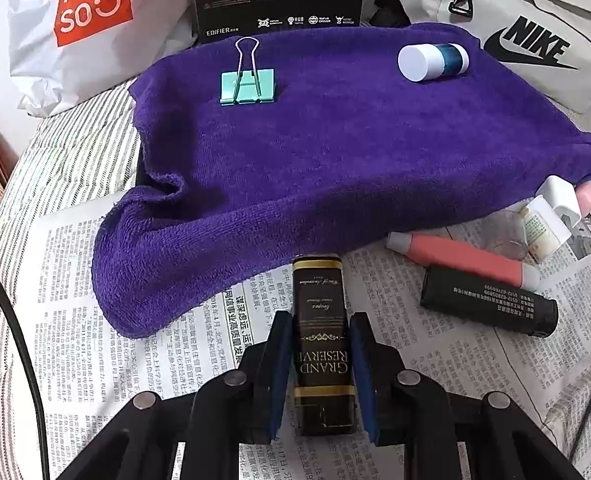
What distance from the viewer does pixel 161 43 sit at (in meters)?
0.267

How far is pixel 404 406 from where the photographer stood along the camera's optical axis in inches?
2.60

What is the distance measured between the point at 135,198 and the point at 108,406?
96 mm

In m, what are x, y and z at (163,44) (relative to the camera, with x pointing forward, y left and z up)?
(0.270, 0.159, 0.226)

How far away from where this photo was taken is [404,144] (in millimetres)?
183

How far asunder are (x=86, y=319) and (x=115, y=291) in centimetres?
4.2

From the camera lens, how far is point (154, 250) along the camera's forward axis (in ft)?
0.349

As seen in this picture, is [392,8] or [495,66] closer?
[495,66]

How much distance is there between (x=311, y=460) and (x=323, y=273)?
0.079m

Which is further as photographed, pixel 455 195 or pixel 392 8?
pixel 392 8

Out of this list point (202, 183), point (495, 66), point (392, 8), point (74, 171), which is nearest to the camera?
point (202, 183)

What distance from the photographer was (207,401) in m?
0.066

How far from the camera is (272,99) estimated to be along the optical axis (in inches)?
8.23

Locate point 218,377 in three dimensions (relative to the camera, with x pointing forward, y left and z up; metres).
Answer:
(0.077, 0.023, -0.039)

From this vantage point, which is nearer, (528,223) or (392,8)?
(528,223)

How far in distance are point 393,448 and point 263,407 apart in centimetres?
6.6

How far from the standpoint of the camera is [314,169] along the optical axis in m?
0.171

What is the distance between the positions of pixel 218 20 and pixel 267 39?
128mm

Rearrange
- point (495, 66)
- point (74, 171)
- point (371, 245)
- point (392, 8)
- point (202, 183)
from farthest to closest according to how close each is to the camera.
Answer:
point (392, 8), point (495, 66), point (74, 171), point (202, 183), point (371, 245)

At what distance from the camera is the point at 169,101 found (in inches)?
7.46

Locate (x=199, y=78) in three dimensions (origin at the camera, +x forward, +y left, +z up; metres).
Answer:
(0.220, 0.084, 0.137)

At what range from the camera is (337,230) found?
0.424ft

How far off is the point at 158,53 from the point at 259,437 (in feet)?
1.216
